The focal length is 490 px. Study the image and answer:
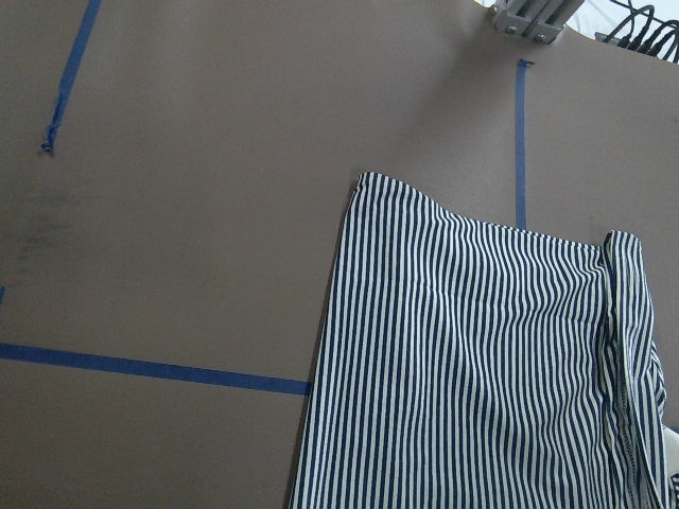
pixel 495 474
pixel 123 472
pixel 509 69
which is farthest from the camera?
pixel 509 69

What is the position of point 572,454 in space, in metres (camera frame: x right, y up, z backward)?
(0.184, -0.156, -0.389)

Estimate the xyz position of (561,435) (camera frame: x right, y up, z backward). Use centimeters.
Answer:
(17.6, -14.2, -39.2)

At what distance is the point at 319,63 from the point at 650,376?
1.303ft

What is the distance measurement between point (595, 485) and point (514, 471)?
69mm

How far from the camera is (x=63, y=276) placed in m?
0.352

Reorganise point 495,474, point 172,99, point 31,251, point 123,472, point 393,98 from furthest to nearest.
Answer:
point 393,98, point 172,99, point 495,474, point 31,251, point 123,472

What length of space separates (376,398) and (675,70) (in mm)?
499

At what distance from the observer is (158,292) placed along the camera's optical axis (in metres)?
0.362

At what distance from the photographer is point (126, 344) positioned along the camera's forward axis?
0.348 metres

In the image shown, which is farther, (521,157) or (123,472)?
(521,157)

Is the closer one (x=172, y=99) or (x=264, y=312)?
(x=264, y=312)

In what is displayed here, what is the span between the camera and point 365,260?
403 millimetres

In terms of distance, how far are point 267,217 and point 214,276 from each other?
0.063 metres

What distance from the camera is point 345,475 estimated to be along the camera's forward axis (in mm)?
352

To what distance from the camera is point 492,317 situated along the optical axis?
41.1cm

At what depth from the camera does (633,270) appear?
0.444 m

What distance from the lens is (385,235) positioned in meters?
0.410

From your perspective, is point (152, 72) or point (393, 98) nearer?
point (152, 72)

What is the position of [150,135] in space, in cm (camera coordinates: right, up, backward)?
(-15.2, 9.8, -39.6)

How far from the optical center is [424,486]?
0.361 metres

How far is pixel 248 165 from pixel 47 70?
17.6cm

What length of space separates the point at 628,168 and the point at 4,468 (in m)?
0.577
